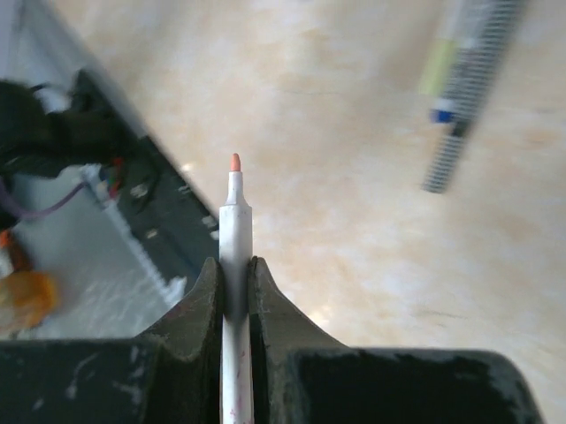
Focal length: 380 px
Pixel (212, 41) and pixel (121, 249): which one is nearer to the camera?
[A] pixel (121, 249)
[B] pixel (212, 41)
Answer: B
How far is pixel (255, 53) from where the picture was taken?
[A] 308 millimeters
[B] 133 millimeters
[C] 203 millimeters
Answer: A
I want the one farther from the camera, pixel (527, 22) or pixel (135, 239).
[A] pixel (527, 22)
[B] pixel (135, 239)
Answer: B
